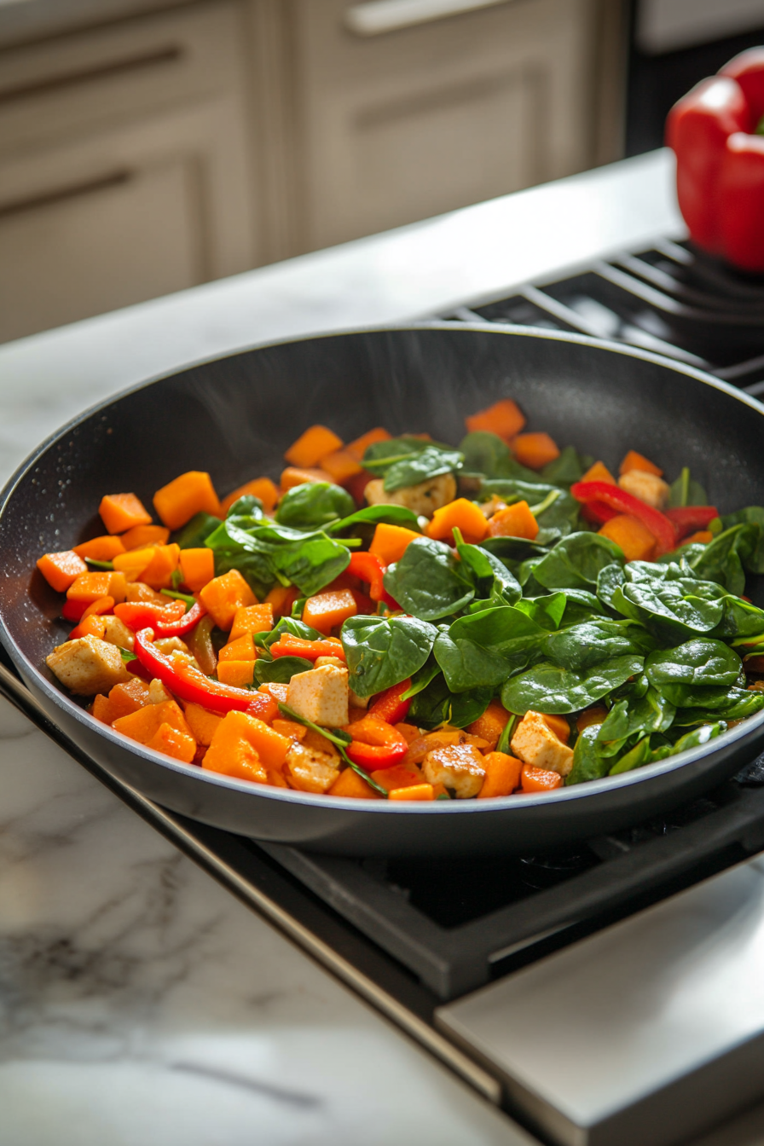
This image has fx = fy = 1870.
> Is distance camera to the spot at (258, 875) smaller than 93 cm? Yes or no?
Yes
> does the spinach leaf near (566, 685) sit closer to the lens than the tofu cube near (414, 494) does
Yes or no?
Yes
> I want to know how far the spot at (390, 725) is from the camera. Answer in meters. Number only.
0.65
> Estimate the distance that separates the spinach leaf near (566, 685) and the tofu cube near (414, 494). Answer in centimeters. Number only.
15
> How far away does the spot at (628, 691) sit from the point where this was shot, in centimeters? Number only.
65
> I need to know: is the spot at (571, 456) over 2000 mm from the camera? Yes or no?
No
